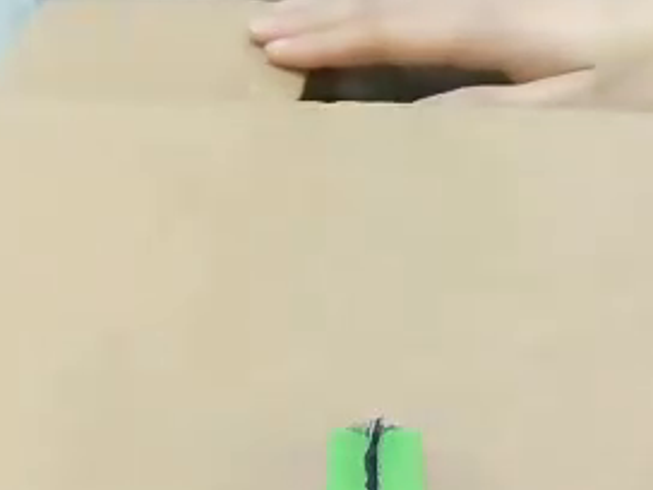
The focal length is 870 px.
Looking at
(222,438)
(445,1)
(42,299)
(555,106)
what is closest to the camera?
(222,438)

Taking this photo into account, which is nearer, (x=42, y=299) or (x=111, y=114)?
(x=42, y=299)

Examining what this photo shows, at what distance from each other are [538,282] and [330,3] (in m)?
0.15

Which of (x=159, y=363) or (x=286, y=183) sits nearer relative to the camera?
(x=159, y=363)

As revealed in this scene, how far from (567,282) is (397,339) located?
4.2cm

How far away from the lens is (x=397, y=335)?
0.19 metres

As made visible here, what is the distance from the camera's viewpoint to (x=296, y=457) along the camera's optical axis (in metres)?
0.17

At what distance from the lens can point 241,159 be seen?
227 millimetres

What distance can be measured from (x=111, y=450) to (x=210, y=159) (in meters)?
0.09

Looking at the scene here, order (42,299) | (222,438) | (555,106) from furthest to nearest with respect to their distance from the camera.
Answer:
1. (555,106)
2. (42,299)
3. (222,438)

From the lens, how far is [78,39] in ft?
1.05

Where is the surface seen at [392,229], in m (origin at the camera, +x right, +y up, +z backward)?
(0.016, 0.004, -0.208)

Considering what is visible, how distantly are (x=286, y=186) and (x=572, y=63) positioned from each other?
10.1cm

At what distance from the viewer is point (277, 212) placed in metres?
0.21

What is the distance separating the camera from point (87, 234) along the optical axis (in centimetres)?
21.5

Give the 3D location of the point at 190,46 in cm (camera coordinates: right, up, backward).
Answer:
(-5.0, 7.3, -31.1)

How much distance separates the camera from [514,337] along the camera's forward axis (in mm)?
185

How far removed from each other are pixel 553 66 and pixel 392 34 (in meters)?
0.05

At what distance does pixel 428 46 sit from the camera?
271 mm

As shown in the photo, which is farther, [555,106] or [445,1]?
[445,1]

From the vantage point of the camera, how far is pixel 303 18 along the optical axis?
296 millimetres

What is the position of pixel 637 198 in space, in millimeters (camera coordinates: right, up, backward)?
(78, 12, -208)

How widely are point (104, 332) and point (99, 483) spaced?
0.125 ft
